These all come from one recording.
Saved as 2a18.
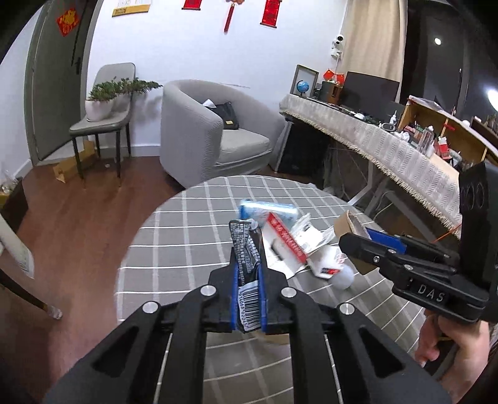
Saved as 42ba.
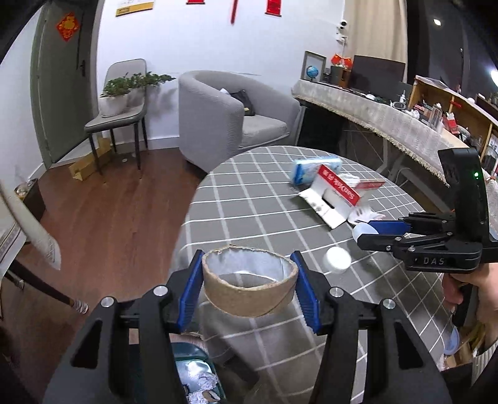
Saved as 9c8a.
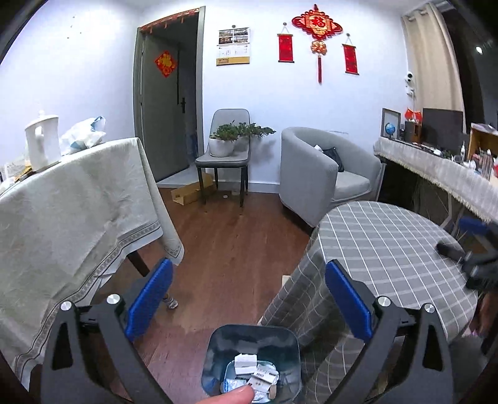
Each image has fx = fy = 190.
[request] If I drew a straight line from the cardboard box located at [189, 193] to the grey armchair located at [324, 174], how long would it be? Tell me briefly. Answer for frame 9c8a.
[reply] roughly 131.6 centimeters
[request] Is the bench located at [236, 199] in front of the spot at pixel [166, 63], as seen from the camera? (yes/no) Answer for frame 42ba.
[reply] Yes.
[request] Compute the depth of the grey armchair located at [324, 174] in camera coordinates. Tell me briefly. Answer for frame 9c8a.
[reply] About 99.6 centimeters.
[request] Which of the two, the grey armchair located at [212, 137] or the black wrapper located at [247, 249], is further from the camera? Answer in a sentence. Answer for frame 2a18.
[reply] The grey armchair, it's more distant.
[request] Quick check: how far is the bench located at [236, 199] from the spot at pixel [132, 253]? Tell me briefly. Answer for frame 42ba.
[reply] Around 71.2 centimeters.
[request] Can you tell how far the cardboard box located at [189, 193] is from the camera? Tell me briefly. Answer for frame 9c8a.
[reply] About 185.3 centimeters.
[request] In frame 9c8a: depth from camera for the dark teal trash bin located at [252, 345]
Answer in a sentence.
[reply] It's roughly 48.4 centimeters from the lens.
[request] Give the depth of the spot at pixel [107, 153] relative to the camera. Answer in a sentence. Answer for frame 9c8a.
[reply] The depth is 33.2 centimeters.
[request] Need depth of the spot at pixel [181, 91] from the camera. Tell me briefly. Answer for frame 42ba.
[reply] Around 91.2 centimeters.
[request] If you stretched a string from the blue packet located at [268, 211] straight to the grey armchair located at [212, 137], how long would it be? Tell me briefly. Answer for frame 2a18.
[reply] Roughly 65.8 centimeters in a straight line.
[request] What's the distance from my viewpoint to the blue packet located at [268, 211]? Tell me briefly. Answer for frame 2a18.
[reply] About 23.6 centimeters from the camera.
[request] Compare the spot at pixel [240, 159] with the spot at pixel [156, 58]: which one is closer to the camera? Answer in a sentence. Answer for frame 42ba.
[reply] The nearer one is the spot at pixel [240, 159].
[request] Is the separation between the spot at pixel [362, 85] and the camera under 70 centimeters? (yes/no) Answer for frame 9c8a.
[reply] No.
